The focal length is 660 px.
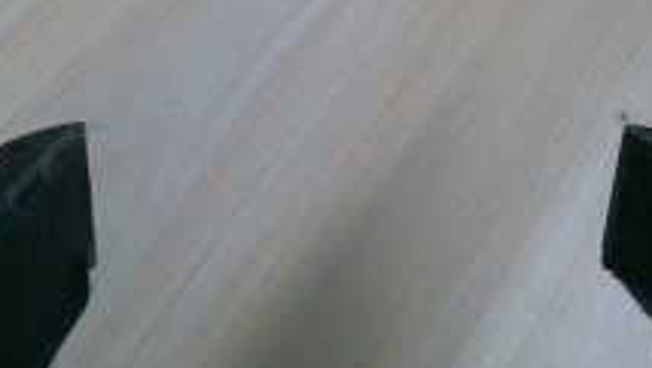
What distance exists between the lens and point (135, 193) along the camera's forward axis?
0.535ft

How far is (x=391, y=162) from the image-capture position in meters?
0.17

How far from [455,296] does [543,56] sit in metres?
0.07

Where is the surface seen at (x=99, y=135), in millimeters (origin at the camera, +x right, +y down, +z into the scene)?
(-58, -13, 166)

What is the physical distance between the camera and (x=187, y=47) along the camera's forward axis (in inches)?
6.92

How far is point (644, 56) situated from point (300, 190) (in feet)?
0.34

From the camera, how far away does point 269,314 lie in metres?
0.16

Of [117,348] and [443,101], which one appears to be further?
[443,101]

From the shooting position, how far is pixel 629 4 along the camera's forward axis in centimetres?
19.1

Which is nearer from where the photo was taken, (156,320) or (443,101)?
(156,320)

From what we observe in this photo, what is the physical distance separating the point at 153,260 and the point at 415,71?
84mm

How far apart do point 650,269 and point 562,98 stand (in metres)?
0.10

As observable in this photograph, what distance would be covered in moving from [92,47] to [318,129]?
6.5 cm

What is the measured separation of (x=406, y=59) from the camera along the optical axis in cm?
18.0

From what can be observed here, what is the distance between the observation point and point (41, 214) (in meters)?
0.08

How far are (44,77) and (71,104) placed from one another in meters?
0.01

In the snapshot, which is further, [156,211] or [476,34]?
[476,34]

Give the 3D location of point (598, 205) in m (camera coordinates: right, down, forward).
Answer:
(0.069, 0.005, 0.172)

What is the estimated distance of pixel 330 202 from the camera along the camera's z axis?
0.546 feet

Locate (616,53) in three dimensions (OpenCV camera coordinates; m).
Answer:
(0.081, -0.037, 0.186)

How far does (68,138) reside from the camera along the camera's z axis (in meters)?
0.09
